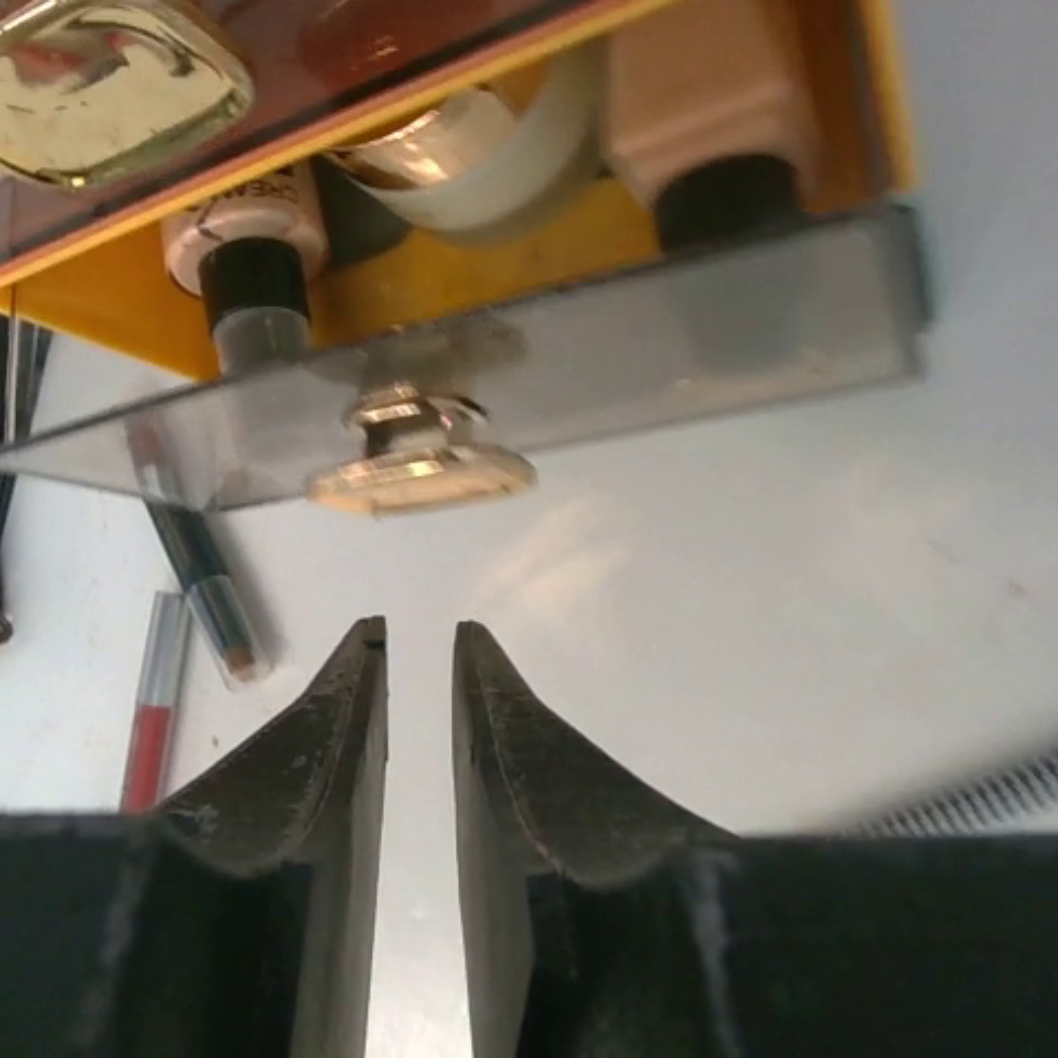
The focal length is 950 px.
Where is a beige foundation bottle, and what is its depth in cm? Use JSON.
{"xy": [710, 131], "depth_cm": 15.2}
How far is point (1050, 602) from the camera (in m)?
0.21
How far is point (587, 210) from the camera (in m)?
0.19
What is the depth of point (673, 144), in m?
0.15
